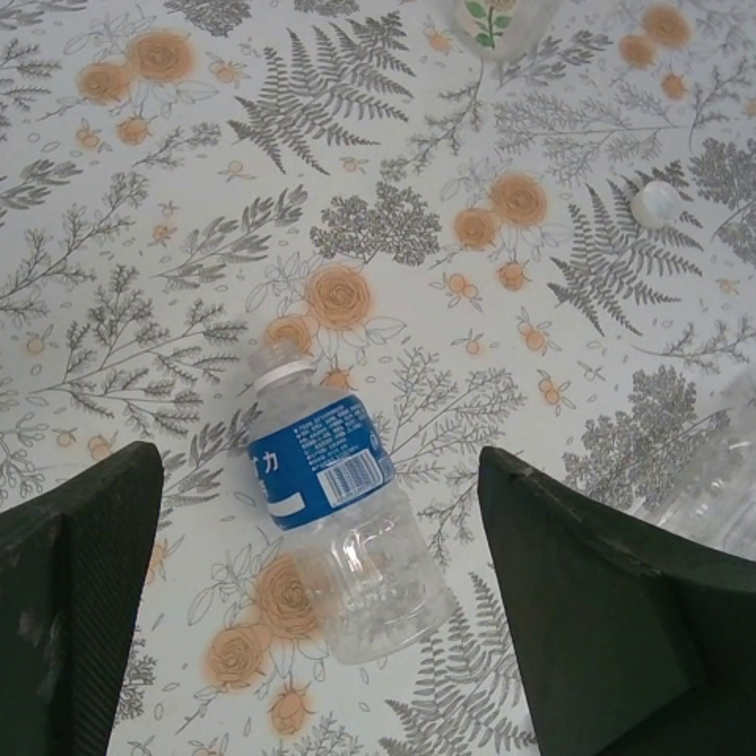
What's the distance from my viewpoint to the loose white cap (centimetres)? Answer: 41.7 centimeters
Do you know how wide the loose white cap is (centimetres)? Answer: 3.3 centimeters
